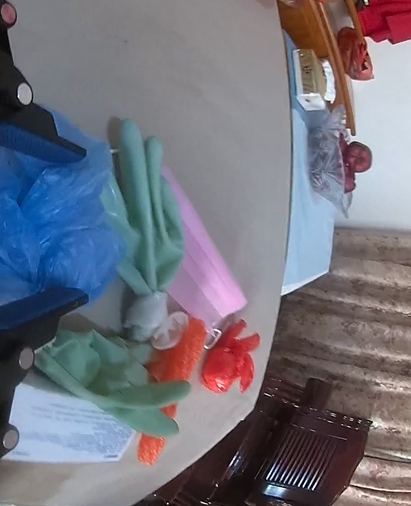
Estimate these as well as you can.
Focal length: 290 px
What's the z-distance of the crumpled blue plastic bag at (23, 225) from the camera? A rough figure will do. Approximately 98 mm
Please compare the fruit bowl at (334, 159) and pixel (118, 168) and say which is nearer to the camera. Pixel (118, 168)
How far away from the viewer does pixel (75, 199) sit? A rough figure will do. Approximately 113 mm
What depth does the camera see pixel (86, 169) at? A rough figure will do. Approximately 114 mm
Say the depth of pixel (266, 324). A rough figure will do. Approximately 470 mm
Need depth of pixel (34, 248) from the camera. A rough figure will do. Approximately 103 mm
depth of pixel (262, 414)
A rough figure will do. Approximately 1152 mm
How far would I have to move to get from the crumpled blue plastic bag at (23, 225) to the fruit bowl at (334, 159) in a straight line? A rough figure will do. Approximately 582 mm
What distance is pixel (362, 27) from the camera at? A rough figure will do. Approximately 782 mm
